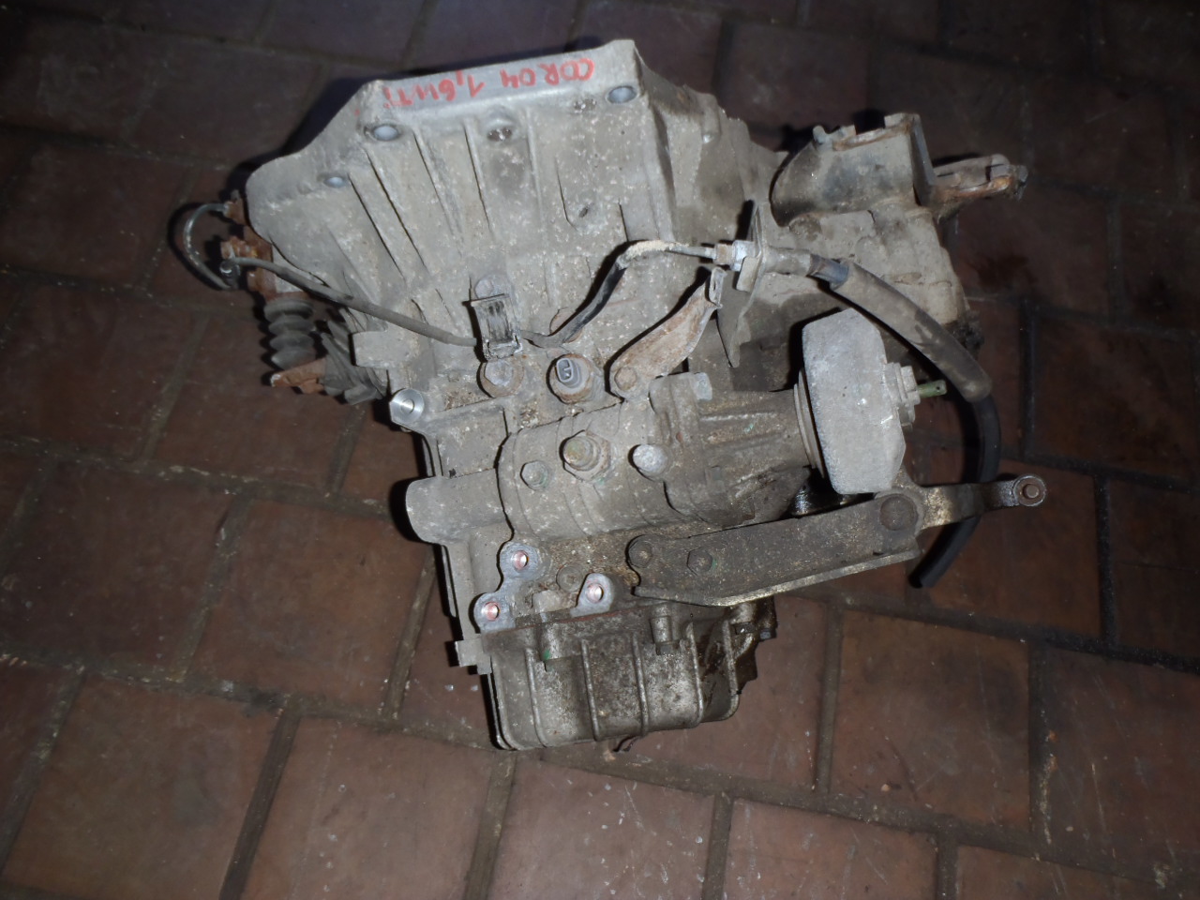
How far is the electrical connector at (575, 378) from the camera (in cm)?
56.0
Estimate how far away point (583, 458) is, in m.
0.53
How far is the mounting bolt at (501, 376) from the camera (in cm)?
57.5
